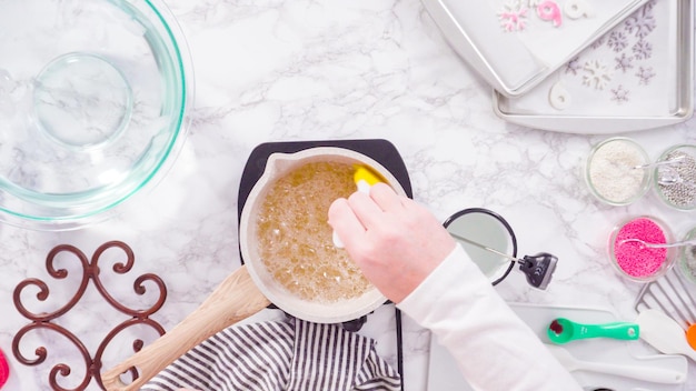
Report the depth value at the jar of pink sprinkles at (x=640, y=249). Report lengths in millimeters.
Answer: 1067 millimeters
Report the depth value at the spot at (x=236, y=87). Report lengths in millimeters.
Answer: 1050 millimeters
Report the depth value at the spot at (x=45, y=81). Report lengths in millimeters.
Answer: 1022 millimeters
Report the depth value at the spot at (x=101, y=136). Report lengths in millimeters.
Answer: 1029 millimeters
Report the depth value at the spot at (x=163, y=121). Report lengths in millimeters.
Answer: 1022 millimeters
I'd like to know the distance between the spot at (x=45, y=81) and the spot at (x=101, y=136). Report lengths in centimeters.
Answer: 7.8 centimeters
